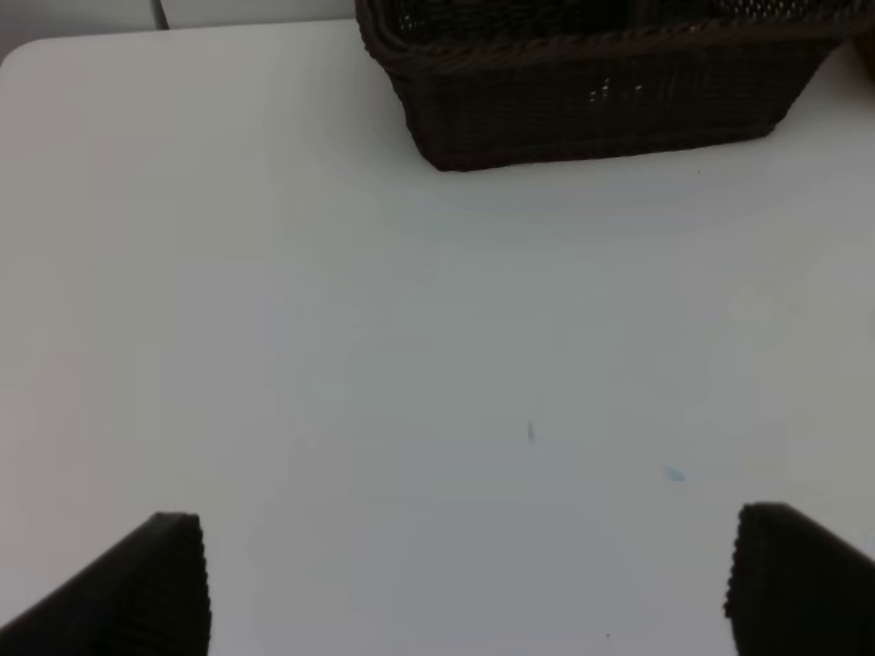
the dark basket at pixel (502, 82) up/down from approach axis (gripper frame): 2.2cm up
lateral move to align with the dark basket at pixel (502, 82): 3.1cm to the right
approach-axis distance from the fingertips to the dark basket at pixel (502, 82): 38.4cm
